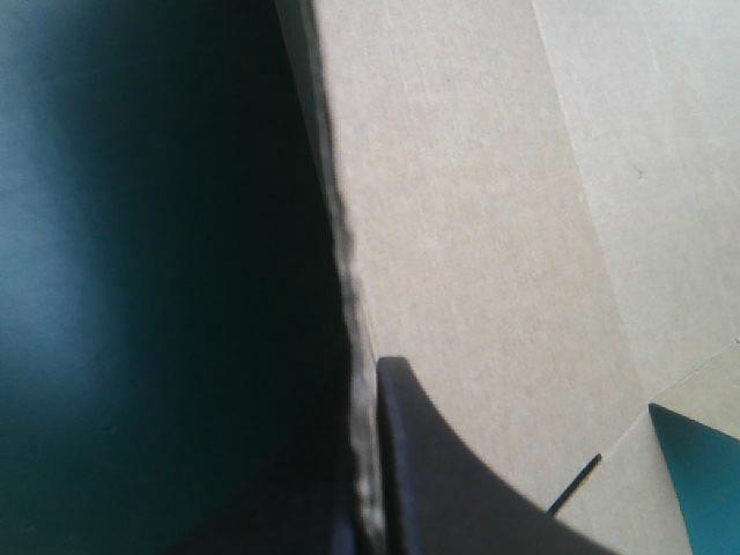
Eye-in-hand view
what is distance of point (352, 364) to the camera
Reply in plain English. I'd say 11.2 centimeters.
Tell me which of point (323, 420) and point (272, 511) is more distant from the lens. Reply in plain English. Point (323, 420), I'd say.
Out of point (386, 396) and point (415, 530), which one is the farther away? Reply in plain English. Point (386, 396), I'd say.
